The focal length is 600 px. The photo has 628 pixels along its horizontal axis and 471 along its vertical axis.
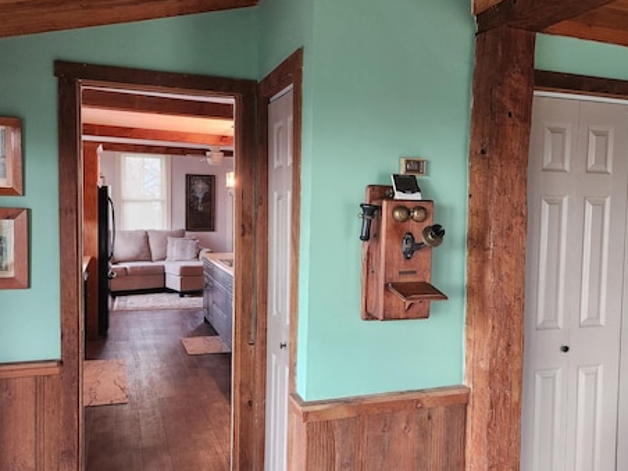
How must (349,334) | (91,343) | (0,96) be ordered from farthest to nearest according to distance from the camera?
(91,343)
(0,96)
(349,334)

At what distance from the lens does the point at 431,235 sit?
83.7 inches

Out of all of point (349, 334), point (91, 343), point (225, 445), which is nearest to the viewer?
point (349, 334)

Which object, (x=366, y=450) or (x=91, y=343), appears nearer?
(x=366, y=450)

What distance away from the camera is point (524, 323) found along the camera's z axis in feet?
8.05

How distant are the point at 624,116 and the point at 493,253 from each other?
1039mm

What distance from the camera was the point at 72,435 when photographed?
2.80 meters

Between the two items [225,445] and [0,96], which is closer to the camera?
[0,96]

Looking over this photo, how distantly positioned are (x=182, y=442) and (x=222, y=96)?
212 centimetres

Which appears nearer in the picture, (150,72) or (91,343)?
(150,72)

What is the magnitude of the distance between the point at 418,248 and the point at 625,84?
4.31 ft

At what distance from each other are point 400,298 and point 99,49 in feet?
5.84

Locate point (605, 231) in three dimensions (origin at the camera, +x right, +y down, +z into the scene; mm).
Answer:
(1322, -19, 2645)

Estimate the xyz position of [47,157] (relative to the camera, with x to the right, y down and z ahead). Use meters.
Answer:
(-1.17, -0.34, 2.71)

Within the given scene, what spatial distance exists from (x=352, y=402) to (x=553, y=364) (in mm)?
1004

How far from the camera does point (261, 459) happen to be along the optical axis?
2.98m

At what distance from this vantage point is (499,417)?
2273 millimetres

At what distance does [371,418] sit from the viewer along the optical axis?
2.23 m

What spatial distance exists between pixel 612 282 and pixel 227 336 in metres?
4.36

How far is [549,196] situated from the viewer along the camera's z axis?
2541 mm

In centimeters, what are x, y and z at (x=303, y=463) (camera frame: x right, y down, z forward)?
(-4, 83, 216)

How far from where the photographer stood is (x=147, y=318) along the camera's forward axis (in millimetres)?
7583

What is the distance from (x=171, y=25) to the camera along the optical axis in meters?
2.84
